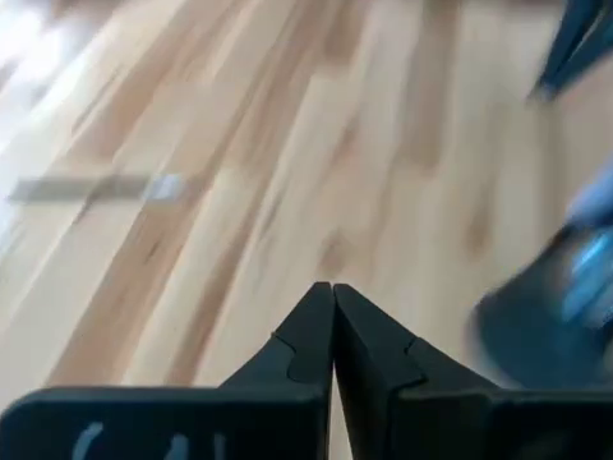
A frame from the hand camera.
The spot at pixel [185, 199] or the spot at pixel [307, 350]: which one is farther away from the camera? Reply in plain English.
That's the spot at pixel [185, 199].

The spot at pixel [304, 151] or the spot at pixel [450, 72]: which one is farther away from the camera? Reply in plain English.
That's the spot at pixel [450, 72].

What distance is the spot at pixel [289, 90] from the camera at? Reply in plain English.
Its depth is about 390 mm.

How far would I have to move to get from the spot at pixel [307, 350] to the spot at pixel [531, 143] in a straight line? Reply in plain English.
It's about 383 mm.

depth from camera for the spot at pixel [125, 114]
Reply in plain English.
Roughly 362 mm.

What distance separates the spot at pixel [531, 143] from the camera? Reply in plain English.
377 mm, roughly.

